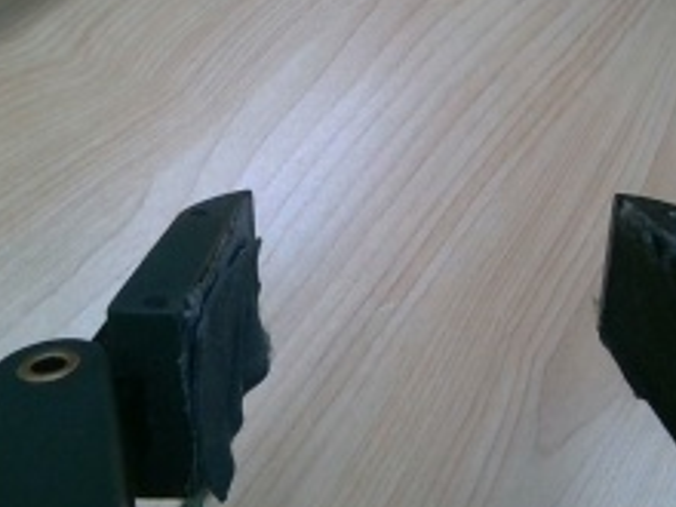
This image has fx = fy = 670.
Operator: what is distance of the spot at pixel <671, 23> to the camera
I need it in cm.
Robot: 26.5 cm
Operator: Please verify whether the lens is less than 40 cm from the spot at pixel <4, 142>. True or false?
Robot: true
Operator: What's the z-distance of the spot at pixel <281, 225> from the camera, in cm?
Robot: 19.2 cm
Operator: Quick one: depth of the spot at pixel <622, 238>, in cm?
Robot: 9.7 cm
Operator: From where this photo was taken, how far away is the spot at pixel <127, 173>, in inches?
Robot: 7.4 in
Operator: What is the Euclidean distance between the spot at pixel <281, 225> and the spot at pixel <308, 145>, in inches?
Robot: 1.1 in
